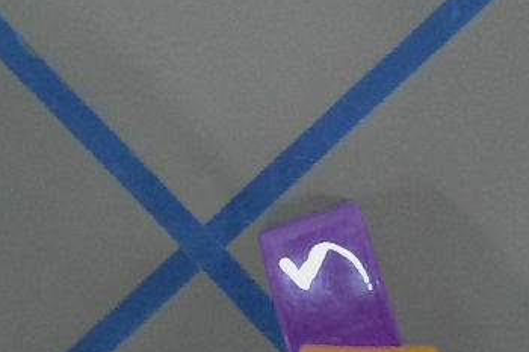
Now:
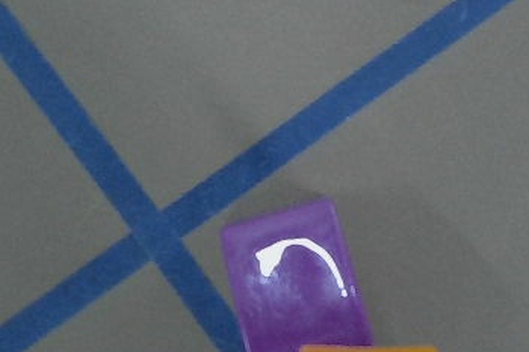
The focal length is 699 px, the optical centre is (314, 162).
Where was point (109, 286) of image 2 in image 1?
[166, 297]
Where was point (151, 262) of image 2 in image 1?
[201, 271]
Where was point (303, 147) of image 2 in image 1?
[324, 151]
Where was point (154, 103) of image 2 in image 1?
[186, 129]
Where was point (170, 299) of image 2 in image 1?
[222, 303]
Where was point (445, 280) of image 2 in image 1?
[468, 255]
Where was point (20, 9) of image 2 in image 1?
[55, 60]
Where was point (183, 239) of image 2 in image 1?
[227, 247]
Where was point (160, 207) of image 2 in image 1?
[203, 222]
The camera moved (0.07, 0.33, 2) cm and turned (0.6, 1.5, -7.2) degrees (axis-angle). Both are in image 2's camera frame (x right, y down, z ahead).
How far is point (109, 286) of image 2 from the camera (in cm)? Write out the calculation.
In image 1: (166, 297)
Lens distortion: small
With the camera's turn undone = (166, 297) rotated by (-0.6, -1.5, 7.2) degrees = (130, 285)
Disparity in x = 130 − 109 = 21 px
Pixels from centre = 130 − 314 = -184 px
Depth = (focal length × move right − pixels from centre × move ahead) / disparity = (699 × 0.07 − (-184) × 2) / 21 = (48.93 − (-368)) / 21 = 416.93 / 21 = 19.9 cm
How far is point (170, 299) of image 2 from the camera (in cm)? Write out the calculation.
In image 1: (222, 303)
Lens distortion: small
With the camera's turn undone = (222, 303) rotated by (-0.6, -1.5, 7.2) degrees = (186, 297)
Disparity in x = 186 − 170 = 16 px
Pixels from centre = 186 − 314 = -128 px
Depth = (focal length × move right − pixels from centre × move ahead) / disparity = (699 × 0.07 − (-128) × 2) / 16 = (48.93 − (-256)) / 16 = 304.93 / 16 = 19.1 cm
